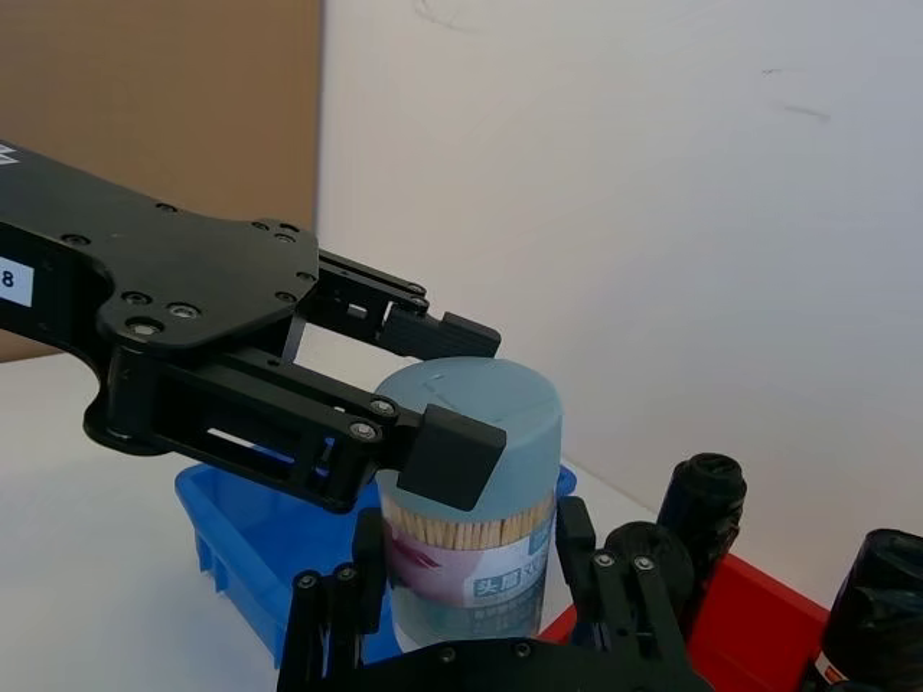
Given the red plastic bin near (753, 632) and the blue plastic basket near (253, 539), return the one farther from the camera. blue plastic basket
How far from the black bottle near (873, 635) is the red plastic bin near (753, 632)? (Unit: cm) 12.6
